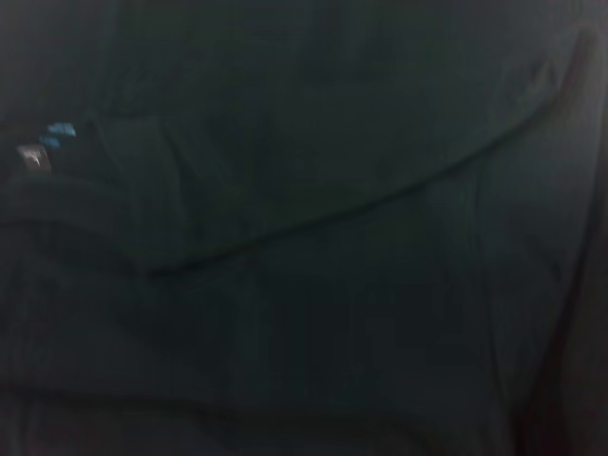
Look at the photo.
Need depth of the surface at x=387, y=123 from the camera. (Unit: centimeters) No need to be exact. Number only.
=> 26
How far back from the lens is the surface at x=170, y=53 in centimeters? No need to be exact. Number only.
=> 34
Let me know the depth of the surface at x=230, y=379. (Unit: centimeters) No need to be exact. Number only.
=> 24
